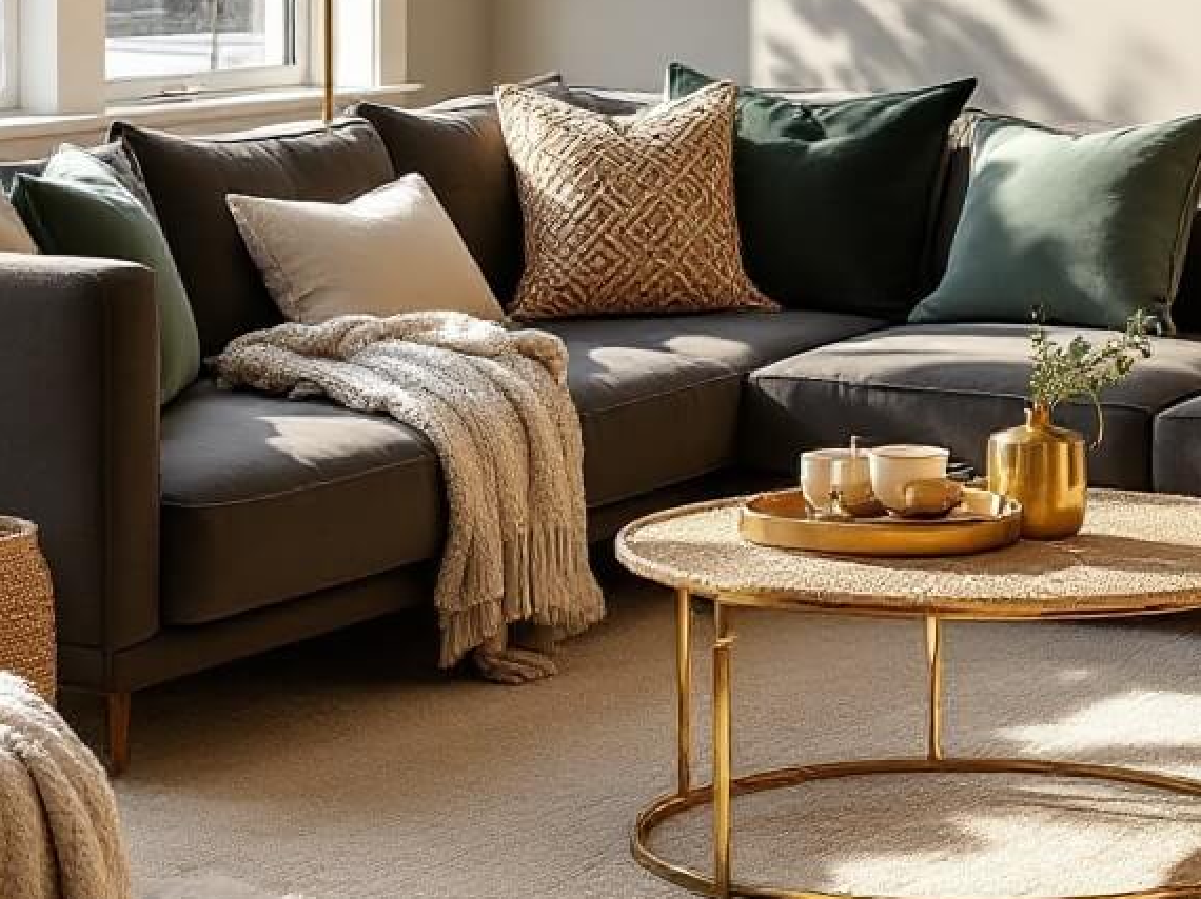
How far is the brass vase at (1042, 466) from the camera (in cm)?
442.2
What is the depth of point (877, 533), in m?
4.328
